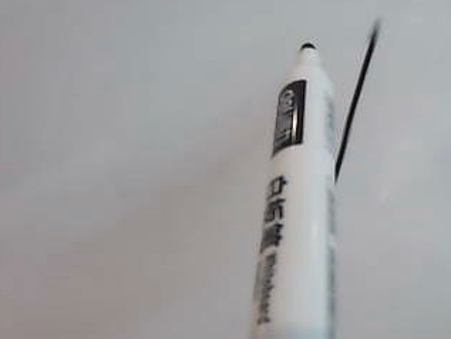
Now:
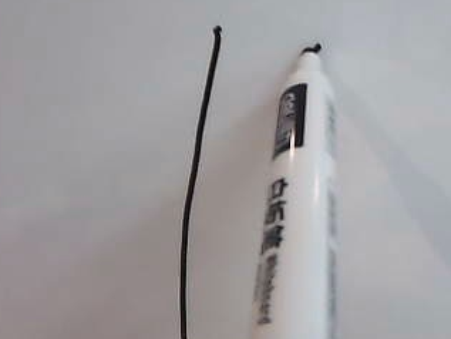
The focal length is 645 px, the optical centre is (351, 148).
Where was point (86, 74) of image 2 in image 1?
[249, 60]
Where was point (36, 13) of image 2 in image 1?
[204, 2]
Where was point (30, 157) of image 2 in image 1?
[191, 132]
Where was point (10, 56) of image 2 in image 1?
[177, 40]
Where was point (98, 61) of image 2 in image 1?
[262, 49]
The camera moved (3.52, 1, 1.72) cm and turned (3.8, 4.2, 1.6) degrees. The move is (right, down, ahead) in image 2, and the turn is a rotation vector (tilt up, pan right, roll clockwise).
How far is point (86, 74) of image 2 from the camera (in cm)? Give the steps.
In image 1: (249, 60)
Lens distortion: small
With the camera's turn undone = (249, 60) rotated by (-3.8, -4.2, -1.6) degrees = (199, 106)
Parallax in x = 199 - 86 = 113 px
Pixels from centre = 199 - 351 = -152 px
Depth = (focal length * move right - pixels from centre * move ahead) / parallax = (645 * 3.52 - (-152) * 1.72) / 113 = (2270.4 - (-261.44)) / 113 = 2531.84 / 113 = 22.4 cm
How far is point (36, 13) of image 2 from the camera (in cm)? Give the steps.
In image 1: (204, 2)
Lens distortion: small
With the camera's turn undone = (204, 2) rotated by (-3.8, -4.2, -1.6) degrees = (152, 49)
Parallax in x = 152 - 36 = 116 px
Pixels from centre = 152 - 351 = -199 px
Depth = (focal length * move right - pixels from centre * move ahead) / parallax = (645 * 3.52 - (-199) * 1.72) / 116 = (2270.4 - (-342.28)) / 116 = 2612.68 / 116 = 22.5 cm
